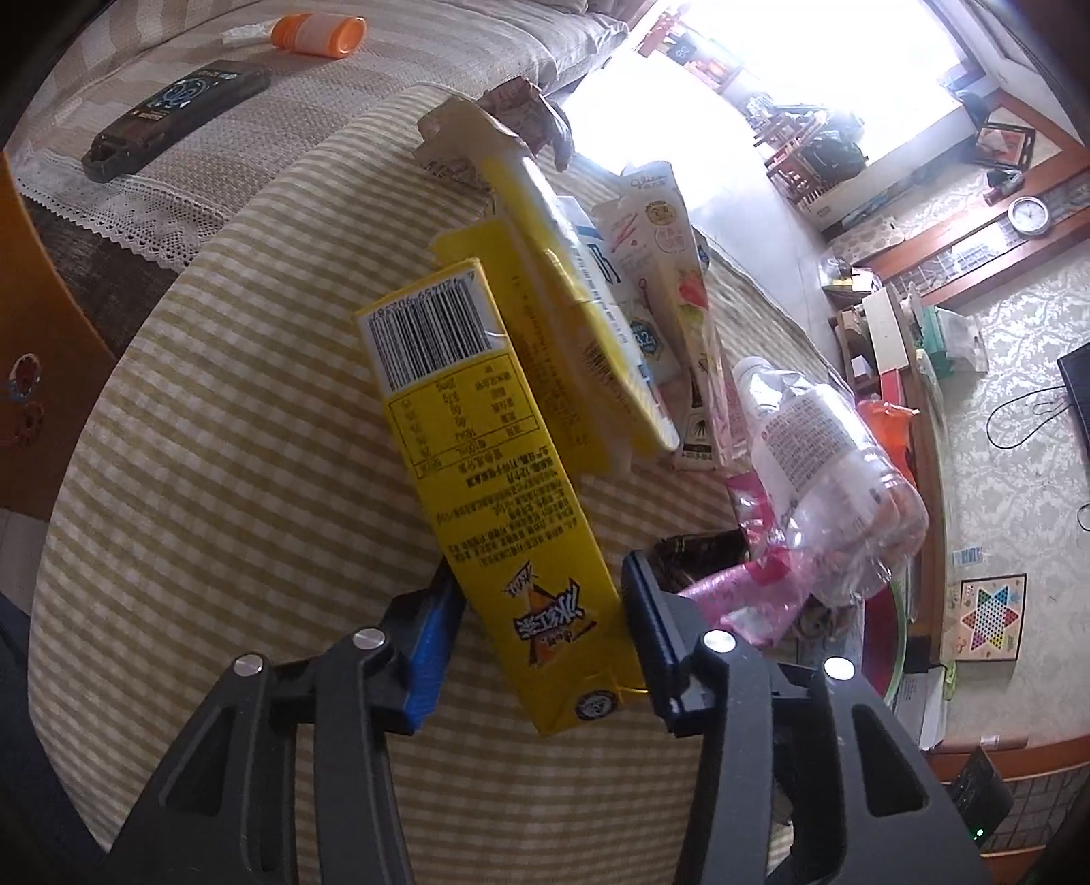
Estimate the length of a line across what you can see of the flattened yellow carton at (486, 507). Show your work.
True span ≈ 3.5 cm
Endpoints: (433, 529), (567, 474)
Span in pixels = √((567 - 433)² + (529 - 474)²) = 145 px
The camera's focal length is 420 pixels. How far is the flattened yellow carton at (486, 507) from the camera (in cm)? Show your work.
Depth = focal length × true span / span in pixels = 420 × 3.5 / 145 = 10.1 cm
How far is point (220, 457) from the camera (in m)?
0.119
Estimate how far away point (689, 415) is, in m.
0.183
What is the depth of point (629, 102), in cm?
141.7
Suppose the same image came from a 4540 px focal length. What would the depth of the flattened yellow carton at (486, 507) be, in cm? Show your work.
Depth = focal length × true span / span in pixels = 4540 × 3.5 / 145 = 109.6 cm
